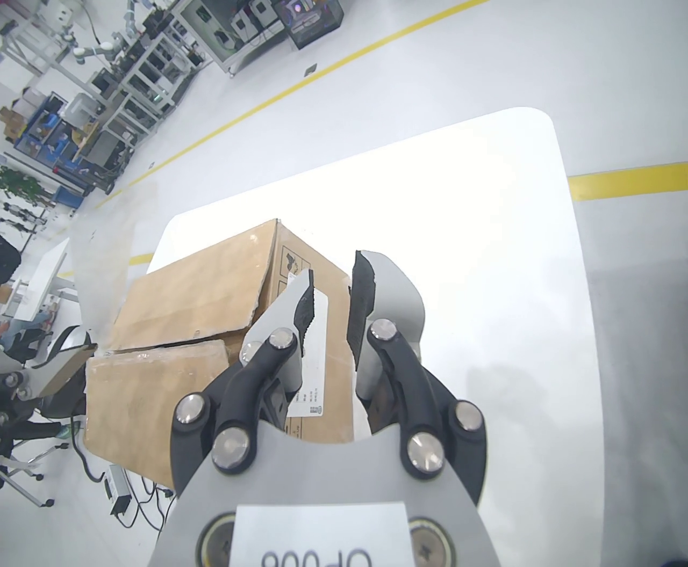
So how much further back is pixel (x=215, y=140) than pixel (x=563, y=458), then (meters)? Roughly 2.25m.
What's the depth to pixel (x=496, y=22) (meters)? Roughly 1.23m.
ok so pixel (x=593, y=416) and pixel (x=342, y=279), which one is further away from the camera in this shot Pixel (x=342, y=279).
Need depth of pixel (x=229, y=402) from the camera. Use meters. Roughly 0.07m.
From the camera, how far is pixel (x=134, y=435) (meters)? Roughly 0.23m.
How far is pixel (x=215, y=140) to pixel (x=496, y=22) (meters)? Roughly 2.36m.
